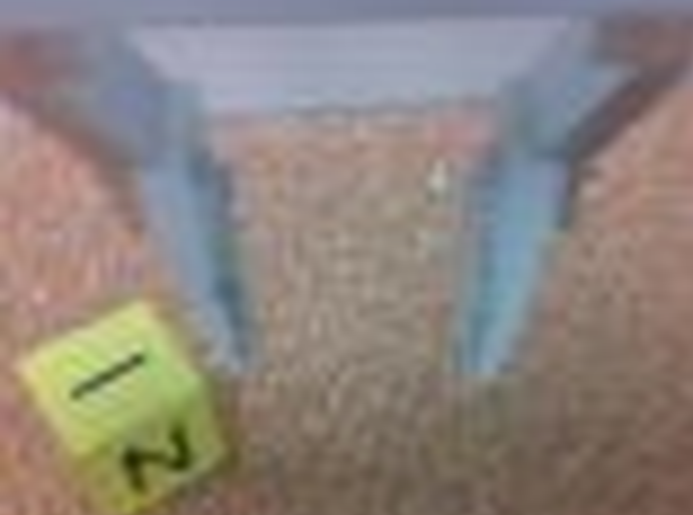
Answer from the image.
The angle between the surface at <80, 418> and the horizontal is 2 deg.
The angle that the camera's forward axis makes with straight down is 41 deg.
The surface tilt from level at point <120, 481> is 86 deg.
